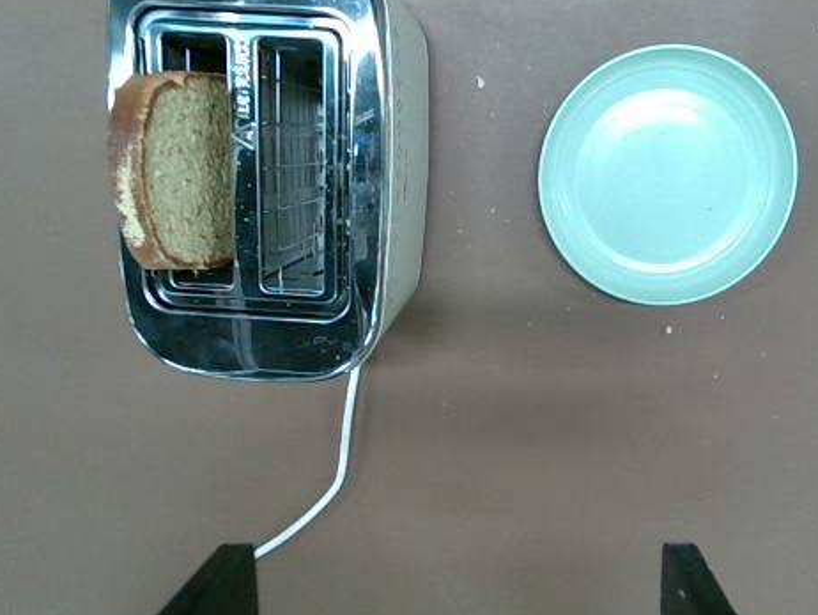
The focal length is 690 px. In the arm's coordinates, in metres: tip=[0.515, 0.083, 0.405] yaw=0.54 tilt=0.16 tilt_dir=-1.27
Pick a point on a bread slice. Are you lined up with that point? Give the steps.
Bread slice: pixel (170, 117)
Going straight down, the gripper lands at: (511, 251)
Error right in the image ~ -0.163 m
Error up in the image ~ 0.109 m
Image right, in the arm's axes = (cos(yaw), sin(yaw)) = (cos(0.54), sin(0.54)) = (0.858, 0.514)
Image up, in the arm's axes = (-sin(yaw), cos(yaw)) = (-0.514, 0.858)
Move = error right * image right + error up * image up = -0.163 * (0.858, 0.514) + 0.109 * (-0.514, 0.858) = (-0.196, 0.010) m
Target = tip + move = (0.515, 0.083) + (-0.196, 0.010) = (0.319, 0.093) m
Distance to move = sqrt((-0.196)**2 + 0.010**2) = 0.196 m
Lined up (within 0.02 m)? 0.196 >= 0.02, so no
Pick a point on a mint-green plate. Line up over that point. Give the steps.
Mint-green plate: pixel (670, 158)
Going straight down, the gripper lands at: (511, 251)
Error right in the image ~ 0.127 m
Error up in the image ~ 0.073 m
Image right, in the arm's axes = (cos(yaw), sin(yaw)) = (cos(0.54), sin(0.54)) = (0.858, 0.514)
Image up, in the arm's axes = (-sin(yaw), cos(yaw)) = (-0.514, 0.858)
Move = error right * image right + error up * image up = 0.127 * (0.858, 0.514) + 0.073 * (-0.514, 0.858) = (0.071, 0.128) m
Target = tip + move = (0.515, 0.083) + (0.071, 0.128) = (0.586, 0.211) m
Distance to move = sqrt(0.071**2 + 0.128**2) = 0.146 m
Already lined up (within 0.02 m)? 0.146 >= 0.02, so no
